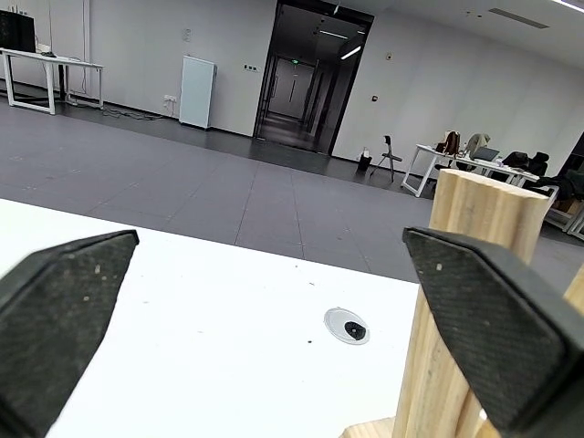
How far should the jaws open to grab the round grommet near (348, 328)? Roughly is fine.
Maybe 6 centimeters.
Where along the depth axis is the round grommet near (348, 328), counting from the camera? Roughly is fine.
Estimated at 37 centimeters.
